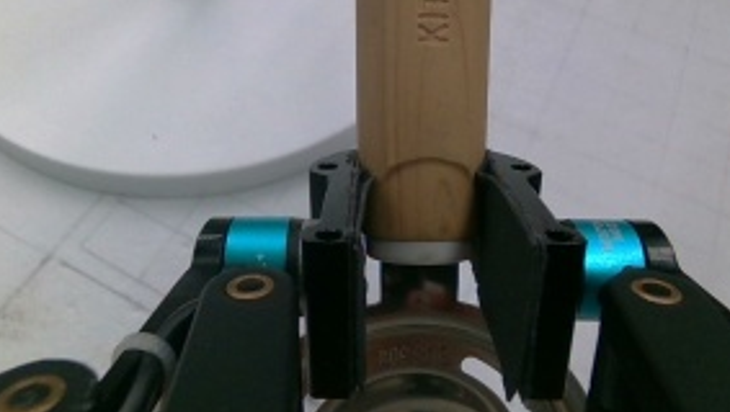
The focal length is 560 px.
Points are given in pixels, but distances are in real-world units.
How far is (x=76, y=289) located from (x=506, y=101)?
6.62 inches

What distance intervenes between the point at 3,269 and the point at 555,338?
0.171m

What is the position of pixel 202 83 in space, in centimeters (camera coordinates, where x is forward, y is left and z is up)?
(20.2, 5.9, 4.5)

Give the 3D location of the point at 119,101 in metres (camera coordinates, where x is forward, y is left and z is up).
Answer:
(0.195, 0.087, 0.037)

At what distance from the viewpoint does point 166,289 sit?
0.175 metres

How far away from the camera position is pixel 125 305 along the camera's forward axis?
0.172m

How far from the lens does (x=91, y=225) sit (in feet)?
0.605

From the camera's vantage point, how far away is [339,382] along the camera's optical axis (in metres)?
0.080

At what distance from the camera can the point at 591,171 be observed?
0.207m

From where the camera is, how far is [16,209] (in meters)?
0.186

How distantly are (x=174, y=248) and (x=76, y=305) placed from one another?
33 mm

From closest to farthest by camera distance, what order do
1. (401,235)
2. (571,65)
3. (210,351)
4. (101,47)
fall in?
1. (210,351)
2. (401,235)
3. (101,47)
4. (571,65)

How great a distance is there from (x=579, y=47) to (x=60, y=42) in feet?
0.695

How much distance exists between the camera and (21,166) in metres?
0.193

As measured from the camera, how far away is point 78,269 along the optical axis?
177mm

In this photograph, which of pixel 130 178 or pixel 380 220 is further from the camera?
pixel 130 178

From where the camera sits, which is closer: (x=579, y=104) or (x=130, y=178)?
(x=130, y=178)

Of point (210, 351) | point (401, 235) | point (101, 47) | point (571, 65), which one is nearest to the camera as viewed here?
point (210, 351)

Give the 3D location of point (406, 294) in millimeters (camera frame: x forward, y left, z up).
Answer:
(89, -6, -14)

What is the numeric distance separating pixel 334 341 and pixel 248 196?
12.2 centimetres

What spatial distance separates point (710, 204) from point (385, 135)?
0.173 metres

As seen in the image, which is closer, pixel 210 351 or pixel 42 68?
pixel 210 351

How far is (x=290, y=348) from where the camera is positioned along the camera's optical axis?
62 millimetres
